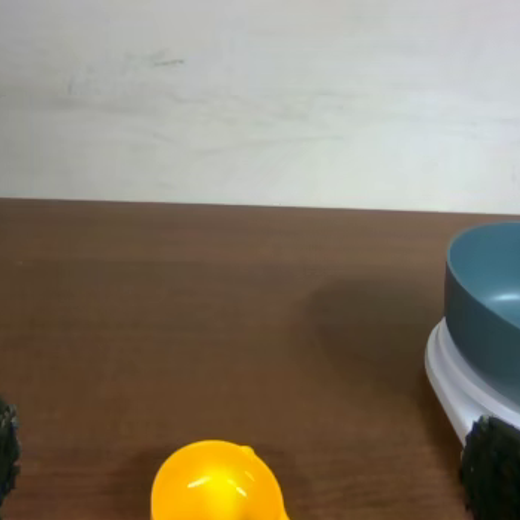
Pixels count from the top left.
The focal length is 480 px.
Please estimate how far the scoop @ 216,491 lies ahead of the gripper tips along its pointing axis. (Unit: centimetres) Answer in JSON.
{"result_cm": 10.5}
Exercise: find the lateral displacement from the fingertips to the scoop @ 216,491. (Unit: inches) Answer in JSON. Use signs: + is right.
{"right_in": -0.7}
